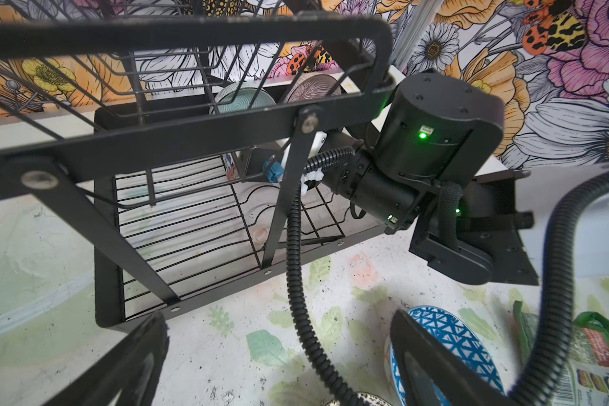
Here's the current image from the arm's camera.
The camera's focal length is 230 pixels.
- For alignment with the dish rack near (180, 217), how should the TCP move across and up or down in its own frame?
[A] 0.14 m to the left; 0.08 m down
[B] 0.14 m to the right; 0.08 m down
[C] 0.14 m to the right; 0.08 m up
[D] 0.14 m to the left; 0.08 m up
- [A]
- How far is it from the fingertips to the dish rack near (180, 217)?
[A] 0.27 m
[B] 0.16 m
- [A]
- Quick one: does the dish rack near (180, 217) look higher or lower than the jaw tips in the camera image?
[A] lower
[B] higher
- [B]
